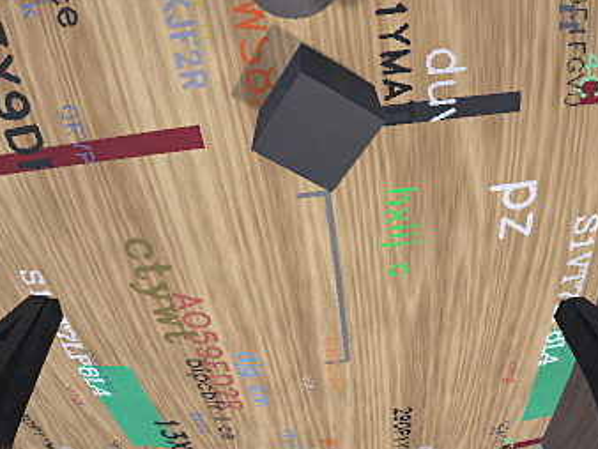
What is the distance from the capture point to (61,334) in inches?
12.18

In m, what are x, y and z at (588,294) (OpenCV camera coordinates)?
(0.178, 0.047, 0.279)

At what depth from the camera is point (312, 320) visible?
0.289 meters

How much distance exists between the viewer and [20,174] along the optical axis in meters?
0.234

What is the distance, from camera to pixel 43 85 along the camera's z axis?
204 millimetres

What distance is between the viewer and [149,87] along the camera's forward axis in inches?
8.09

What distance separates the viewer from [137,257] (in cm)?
26.4

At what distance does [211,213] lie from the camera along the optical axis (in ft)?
0.803

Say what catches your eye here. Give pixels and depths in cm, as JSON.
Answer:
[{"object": "block", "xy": [317, 119], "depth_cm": 17.6}]

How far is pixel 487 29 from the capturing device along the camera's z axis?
187 millimetres
